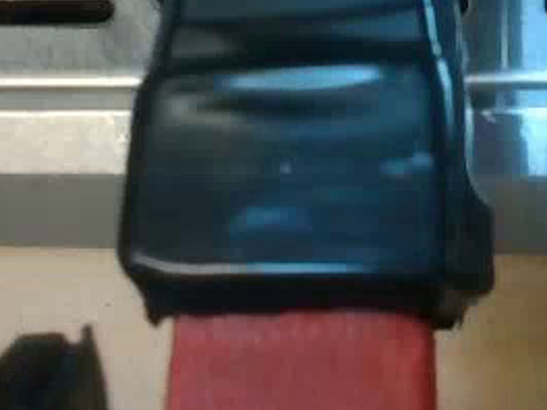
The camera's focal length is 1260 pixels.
Could you check if the spot at (299, 38) is closer to the camera than 0.05 m?
Options: Yes | No
No

Work out how far the spot at (492, 141) is from the camera's viewpoint.
Options: 0.199 m | 0.414 m | 1.786 m | 0.860 m
0.199 m

If you stretched a string from the spot at (434, 34) straight to the spot at (537, 313), how long would it be?
Options: 0.509 m | 0.285 m | 0.089 m | 0.159 m
0.159 m

Say the depth of the spot at (508, 369).
Options: 0.138 m | 0.242 m
0.242 m

quick check: the spot at (434, 34) or the spot at (537, 313) closer to cam?
Options: the spot at (537, 313) | the spot at (434, 34)
the spot at (434, 34)

